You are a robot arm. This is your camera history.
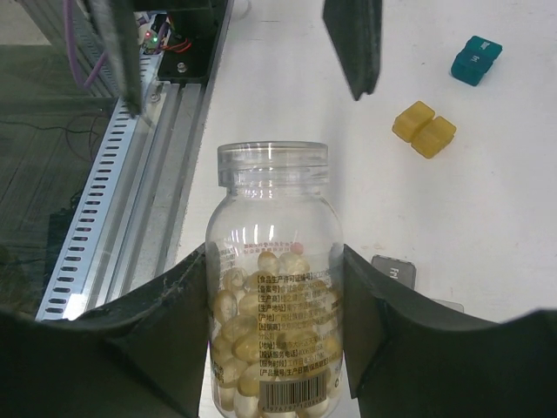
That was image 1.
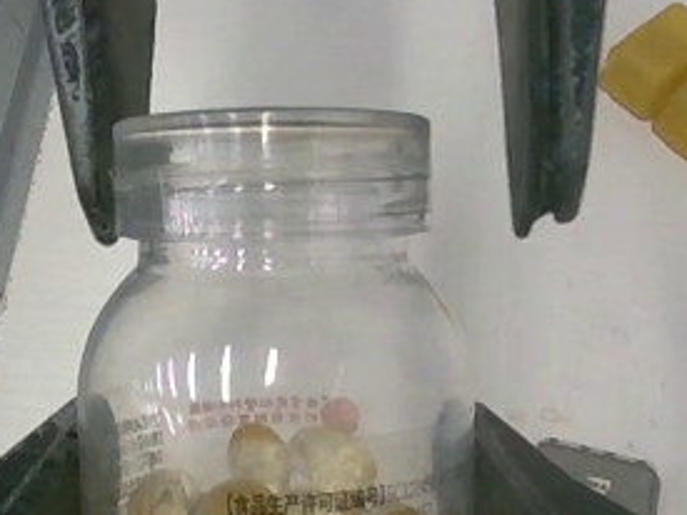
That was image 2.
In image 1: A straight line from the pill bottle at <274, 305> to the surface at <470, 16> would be five hundred fifty-five millimetres long.
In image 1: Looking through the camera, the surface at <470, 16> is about four hundred seventy-eight millimetres away.
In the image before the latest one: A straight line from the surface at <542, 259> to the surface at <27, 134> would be one thousand seven hundred thirty-six millimetres long.
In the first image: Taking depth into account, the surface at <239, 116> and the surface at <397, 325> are three hundred eighty-three millimetres apart.
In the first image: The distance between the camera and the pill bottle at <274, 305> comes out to one hundred five millimetres.
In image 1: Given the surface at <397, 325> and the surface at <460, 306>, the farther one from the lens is the surface at <460, 306>.
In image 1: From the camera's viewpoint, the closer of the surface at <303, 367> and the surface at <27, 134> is the surface at <303, 367>.
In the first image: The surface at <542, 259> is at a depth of three hundred twenty millimetres.
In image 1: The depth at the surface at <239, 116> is four hundred nineteen millimetres.
